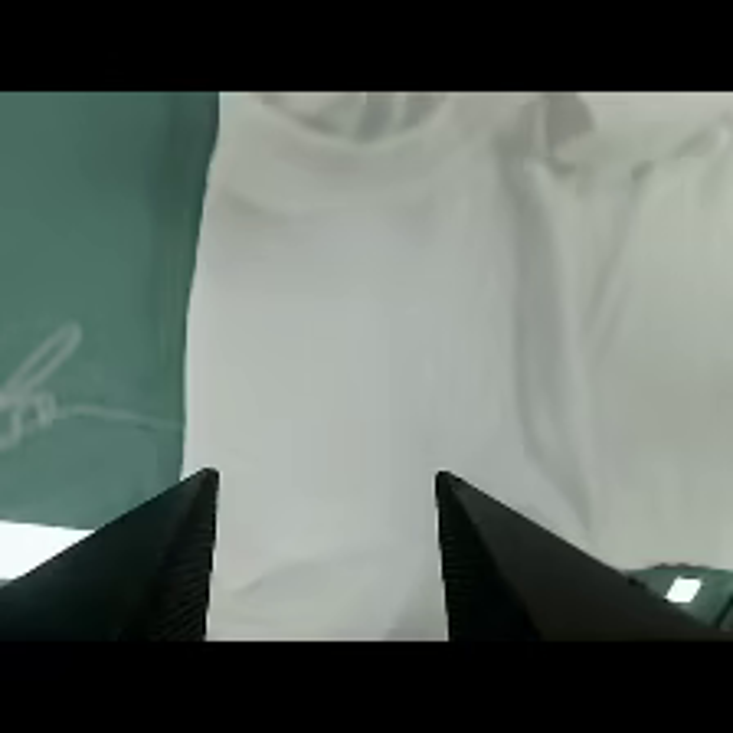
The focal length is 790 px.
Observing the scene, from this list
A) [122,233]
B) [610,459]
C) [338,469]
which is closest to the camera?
[122,233]

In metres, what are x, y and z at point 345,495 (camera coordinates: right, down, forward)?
(0.002, 0.051, 0.343)

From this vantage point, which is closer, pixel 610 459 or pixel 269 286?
pixel 269 286

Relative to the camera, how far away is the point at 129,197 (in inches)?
9.27

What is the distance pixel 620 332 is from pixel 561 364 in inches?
1.85

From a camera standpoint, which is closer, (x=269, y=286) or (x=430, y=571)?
(x=269, y=286)

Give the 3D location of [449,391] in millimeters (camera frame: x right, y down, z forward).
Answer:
(49, 5, 358)

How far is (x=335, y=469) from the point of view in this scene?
0.33 m

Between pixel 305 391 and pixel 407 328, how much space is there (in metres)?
0.05

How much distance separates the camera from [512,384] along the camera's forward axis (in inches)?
15.13

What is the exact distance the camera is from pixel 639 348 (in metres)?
0.44

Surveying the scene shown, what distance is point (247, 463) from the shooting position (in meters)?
0.30

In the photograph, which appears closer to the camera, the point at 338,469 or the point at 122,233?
the point at 122,233

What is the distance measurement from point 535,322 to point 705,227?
13.3cm

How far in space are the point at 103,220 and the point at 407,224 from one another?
120 mm

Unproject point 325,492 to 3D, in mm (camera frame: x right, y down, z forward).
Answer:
(-7, 48, 335)

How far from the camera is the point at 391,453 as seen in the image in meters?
0.35

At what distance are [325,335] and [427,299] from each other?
5.1 cm

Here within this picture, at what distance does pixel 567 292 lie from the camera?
382 millimetres

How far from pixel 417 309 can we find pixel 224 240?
97mm

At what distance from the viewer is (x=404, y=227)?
0.30 meters

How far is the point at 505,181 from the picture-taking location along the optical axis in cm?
32.7

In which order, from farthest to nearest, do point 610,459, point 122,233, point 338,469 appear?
point 610,459, point 338,469, point 122,233
